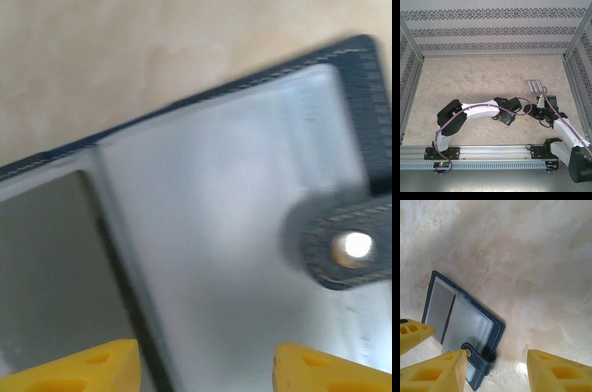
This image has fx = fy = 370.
Question: Please estimate how far the dark grey card at (24, 269) lies ahead of the gripper tips along its pointing axis. (Unit: m) Format: JSON
Answer: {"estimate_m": 0.032}

Question: Please estimate how far the card holder at (192, 232) lies ahead of the gripper tips along its pointing axis. (Unit: m) Format: JSON
Answer: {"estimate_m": 0.028}

Question: Which way, and how far, should the hand shift sideways to be centered on the card holder at (192, 232)? (Unit: m) Format: JSON Positive means right.
Answer: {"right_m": -0.005}

Question: how much to move the arm left or right and up or down so it lines up with the dark grey card at (24, 269)
(Unit: m) Format: JSON Use signs: + is right and up.
Answer: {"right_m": -0.060, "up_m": 0.006}

Question: In the gripper's frame of reference, is the card holder at (192, 232) up or down from the jaws' axis, and how much? (Unit: m) Format: JSON Positive means up.
Answer: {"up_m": 0.022}

